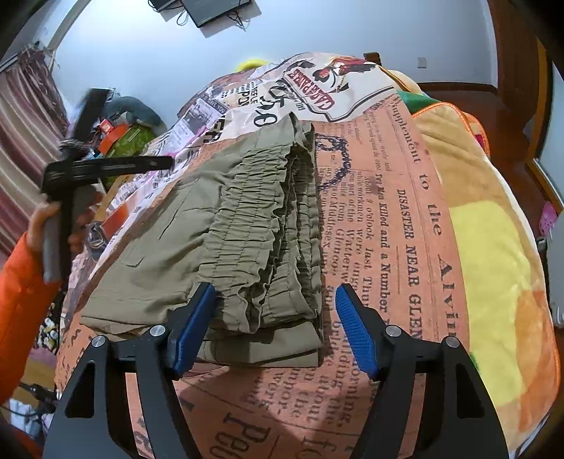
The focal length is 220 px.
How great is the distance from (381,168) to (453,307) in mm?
172

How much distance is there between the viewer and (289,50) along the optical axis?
108.4 centimetres

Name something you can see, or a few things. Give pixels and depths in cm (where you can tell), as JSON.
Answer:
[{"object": "gathered elastic waistband", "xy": [253, 219], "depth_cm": 15.6}, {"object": "orange sleeve", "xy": [20, 293]}, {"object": "newspaper-print blanket", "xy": [384, 226], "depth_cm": 17.3}]

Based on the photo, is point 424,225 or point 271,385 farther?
point 424,225

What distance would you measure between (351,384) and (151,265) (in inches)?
6.71

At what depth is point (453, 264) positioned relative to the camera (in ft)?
0.429

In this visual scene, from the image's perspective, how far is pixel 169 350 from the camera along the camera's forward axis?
0.064 m

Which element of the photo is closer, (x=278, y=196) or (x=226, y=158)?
(x=278, y=196)

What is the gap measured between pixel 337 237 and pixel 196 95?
0.863m

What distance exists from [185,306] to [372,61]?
1.056 m

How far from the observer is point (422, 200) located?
0.585 ft

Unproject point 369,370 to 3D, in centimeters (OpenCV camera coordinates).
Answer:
(3.3, 4.8, 6.1)

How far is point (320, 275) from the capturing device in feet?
0.497

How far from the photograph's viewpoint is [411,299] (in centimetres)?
12.7

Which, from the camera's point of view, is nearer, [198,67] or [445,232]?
[445,232]

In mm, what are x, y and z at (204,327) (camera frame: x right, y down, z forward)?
(-32, 42, 88)

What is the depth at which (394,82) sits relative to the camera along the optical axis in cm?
29.2

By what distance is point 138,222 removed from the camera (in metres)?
0.296
